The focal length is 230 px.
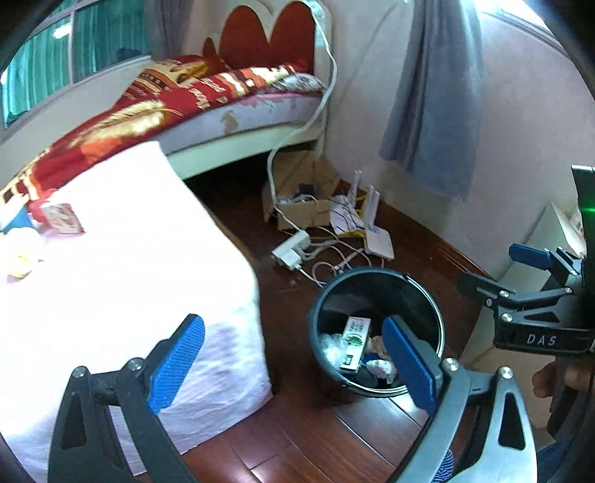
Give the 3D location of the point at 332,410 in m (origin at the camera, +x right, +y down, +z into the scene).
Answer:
(0.095, 0.367, 0.433)

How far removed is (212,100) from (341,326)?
71.3 cm

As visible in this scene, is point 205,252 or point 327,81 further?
point 327,81

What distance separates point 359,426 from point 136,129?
0.915 metres

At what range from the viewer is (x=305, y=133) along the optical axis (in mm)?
863

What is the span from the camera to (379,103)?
0.665 m

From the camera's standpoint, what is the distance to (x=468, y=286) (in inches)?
5.12

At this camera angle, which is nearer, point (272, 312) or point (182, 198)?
point (182, 198)

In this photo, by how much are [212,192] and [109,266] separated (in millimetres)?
1005

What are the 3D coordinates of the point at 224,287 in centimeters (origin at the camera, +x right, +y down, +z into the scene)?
(-4.5, 2.3, 14.9)

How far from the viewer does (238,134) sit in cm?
67.2

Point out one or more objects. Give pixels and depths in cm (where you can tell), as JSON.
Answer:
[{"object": "dark wooden floor", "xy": [297, 420], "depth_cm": 41.8}, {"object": "small pink box", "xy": [61, 219]}, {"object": "open cardboard box", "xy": [297, 201]}, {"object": "red patterned blanket", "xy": [179, 93], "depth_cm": 48.5}, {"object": "green-and-white carton", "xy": [354, 344], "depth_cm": 44.9}, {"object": "black trash bin", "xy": [432, 308], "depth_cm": 34.9}]

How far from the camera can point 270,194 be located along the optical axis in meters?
0.883

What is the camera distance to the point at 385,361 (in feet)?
1.318

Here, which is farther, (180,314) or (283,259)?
(283,259)

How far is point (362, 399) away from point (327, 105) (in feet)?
3.474

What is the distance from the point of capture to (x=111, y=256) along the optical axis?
0.531 feet

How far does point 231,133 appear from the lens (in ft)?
2.135
